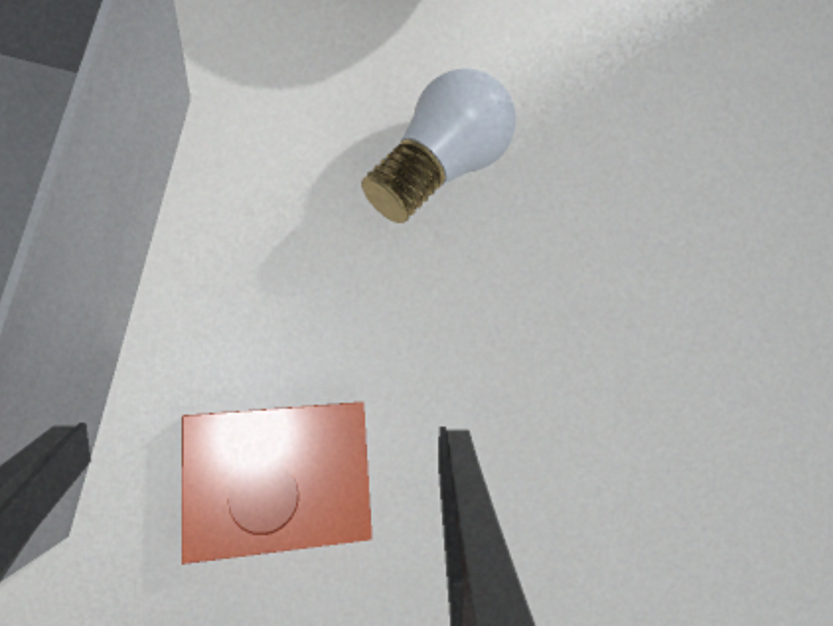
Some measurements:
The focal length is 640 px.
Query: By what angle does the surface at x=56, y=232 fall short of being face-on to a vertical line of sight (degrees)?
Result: About 90°
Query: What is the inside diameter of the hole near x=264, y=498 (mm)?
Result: About 26 mm
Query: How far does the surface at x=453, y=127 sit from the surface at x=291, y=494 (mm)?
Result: About 158 mm
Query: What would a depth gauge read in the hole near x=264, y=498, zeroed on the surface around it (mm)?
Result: About 7 mm
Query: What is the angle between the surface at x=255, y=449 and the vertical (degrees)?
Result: About 90°
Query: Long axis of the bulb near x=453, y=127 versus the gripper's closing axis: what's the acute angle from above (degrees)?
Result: About 49°
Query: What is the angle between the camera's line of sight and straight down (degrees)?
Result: About 17°
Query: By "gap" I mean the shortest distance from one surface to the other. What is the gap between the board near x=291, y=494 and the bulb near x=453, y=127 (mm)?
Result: About 74 mm
